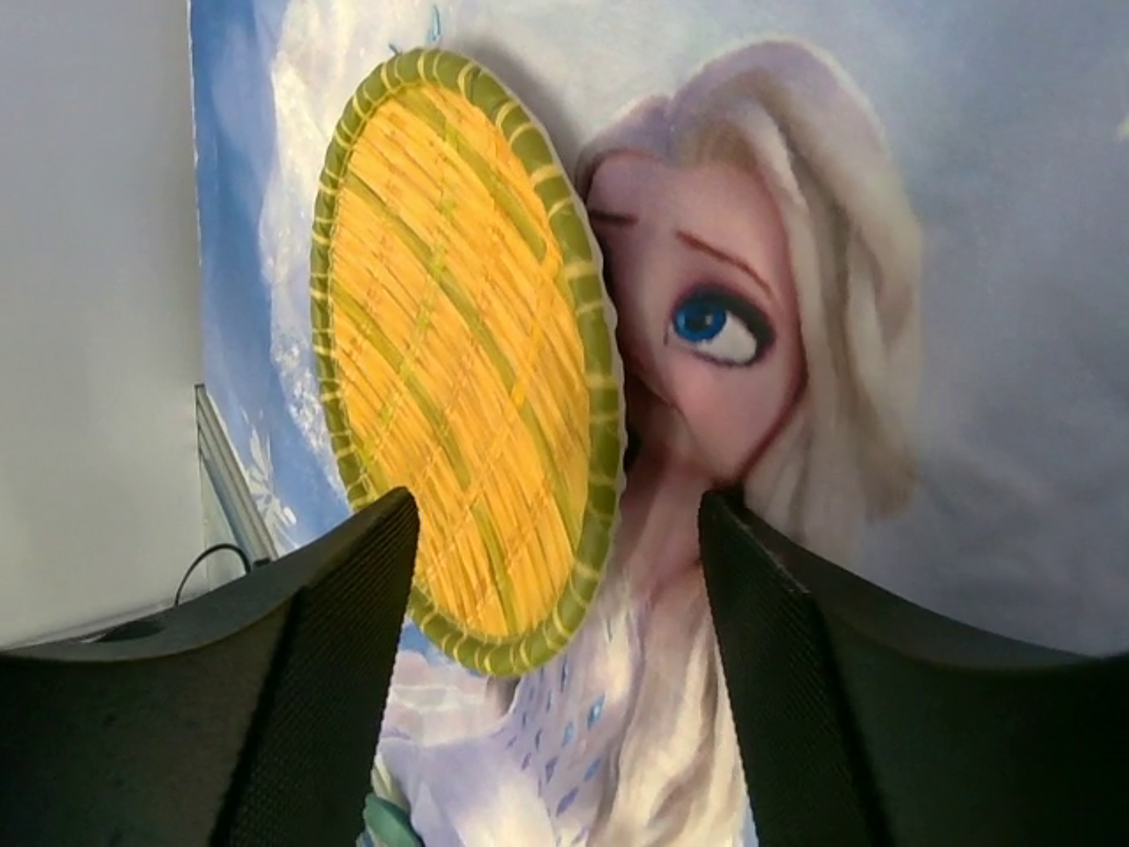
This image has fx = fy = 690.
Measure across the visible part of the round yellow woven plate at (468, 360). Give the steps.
Physical size ~ 16.3 cm
Edges: (419, 52), (516, 673)
Size in the image = sqrt((516 - 419)**2 + (673 - 52)**2) = 629 px
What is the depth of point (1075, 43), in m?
0.09
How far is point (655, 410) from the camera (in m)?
0.15
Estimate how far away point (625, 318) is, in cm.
15.0
